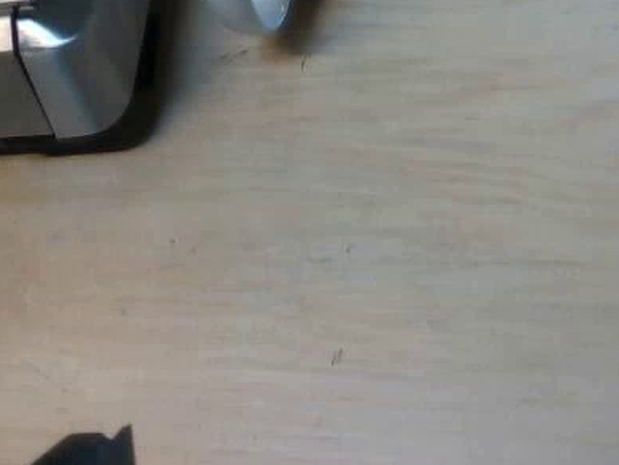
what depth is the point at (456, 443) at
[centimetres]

27.5 cm

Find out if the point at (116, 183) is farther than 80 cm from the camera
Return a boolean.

false

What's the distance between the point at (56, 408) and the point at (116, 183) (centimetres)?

8.3 cm

